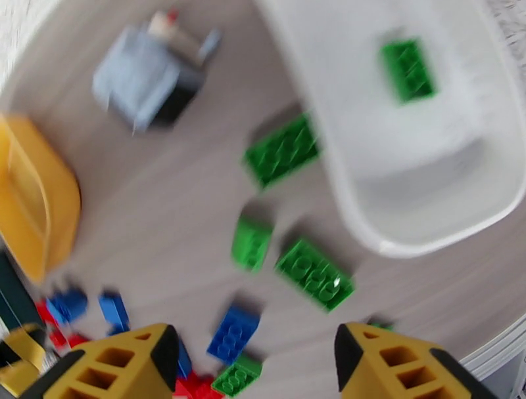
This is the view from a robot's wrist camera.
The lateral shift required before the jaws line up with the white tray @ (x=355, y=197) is 0.051 m right.
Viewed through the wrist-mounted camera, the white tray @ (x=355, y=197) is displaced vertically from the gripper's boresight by 0.020 m up.
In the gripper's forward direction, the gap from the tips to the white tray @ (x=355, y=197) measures 0.075 m.
